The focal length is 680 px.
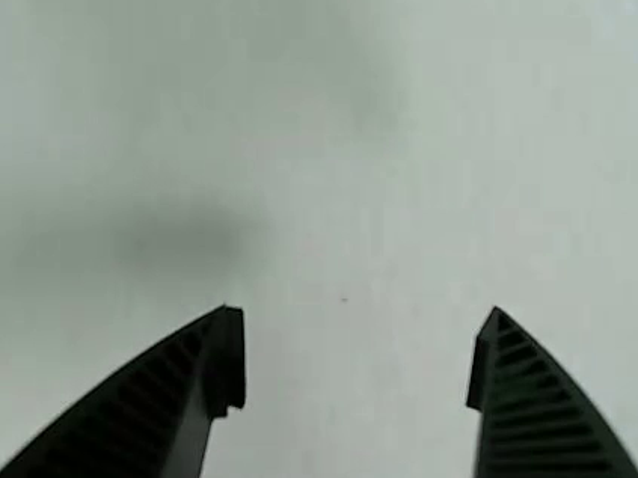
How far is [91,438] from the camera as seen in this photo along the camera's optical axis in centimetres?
9.4

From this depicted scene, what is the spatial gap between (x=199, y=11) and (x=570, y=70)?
95mm

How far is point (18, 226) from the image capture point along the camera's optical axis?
179 mm

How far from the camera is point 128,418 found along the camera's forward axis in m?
0.10

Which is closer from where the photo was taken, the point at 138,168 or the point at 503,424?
the point at 503,424

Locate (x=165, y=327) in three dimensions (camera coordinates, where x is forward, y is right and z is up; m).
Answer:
(0.181, -0.041, -0.024)

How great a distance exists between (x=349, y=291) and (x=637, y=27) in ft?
0.32

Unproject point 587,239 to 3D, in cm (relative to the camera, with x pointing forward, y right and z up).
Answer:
(17.8, 6.8, 0.0)

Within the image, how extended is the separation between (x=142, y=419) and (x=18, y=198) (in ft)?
0.34

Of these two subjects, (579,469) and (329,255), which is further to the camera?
(329,255)

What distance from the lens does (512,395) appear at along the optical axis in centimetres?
10.5

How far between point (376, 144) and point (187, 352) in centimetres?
8.2

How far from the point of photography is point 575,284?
0.18m

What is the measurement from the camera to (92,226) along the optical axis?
179mm

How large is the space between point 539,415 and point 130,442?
0.06m

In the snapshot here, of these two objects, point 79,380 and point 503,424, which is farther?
point 79,380

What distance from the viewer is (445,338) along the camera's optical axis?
0.18m

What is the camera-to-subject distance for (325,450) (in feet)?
0.60

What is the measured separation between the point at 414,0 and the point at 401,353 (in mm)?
90

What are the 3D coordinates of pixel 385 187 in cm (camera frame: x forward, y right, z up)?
(17.7, 1.7, 1.3)

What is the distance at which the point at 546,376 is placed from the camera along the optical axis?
10.9cm
